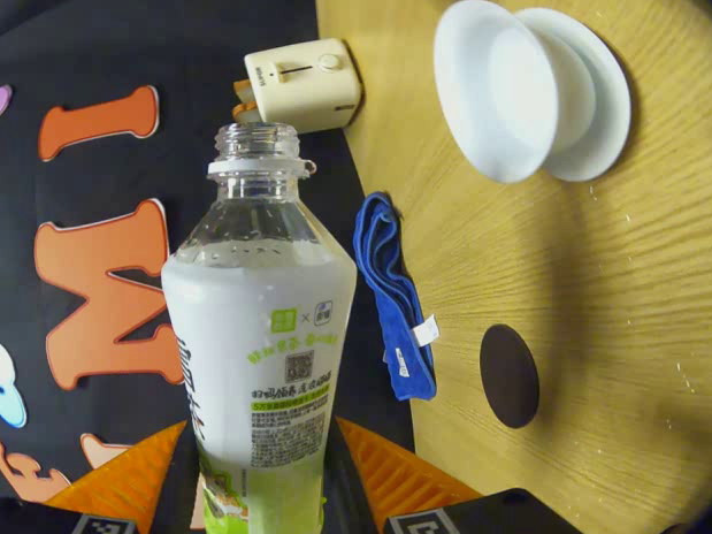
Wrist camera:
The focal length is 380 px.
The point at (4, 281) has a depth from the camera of 0.472 meters.
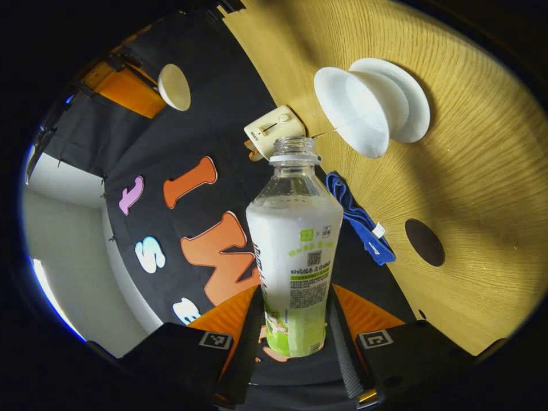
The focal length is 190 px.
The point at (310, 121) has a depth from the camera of 0.353 meters.
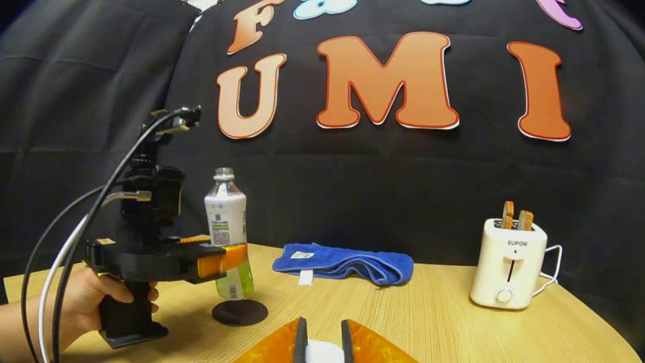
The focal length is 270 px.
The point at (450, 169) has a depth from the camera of 0.530 meters.
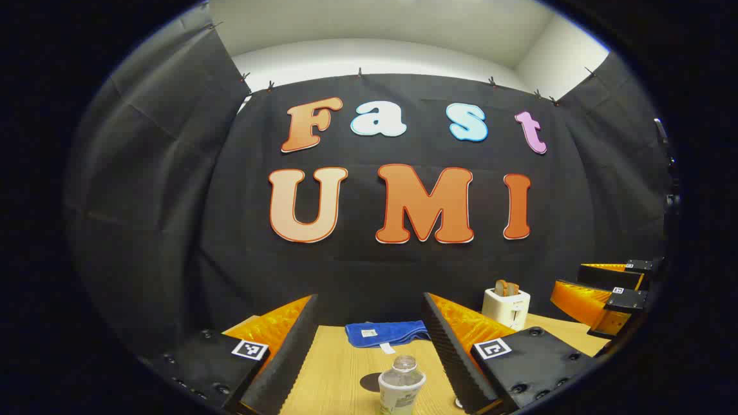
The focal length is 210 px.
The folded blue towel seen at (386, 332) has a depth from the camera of 0.514 meters.
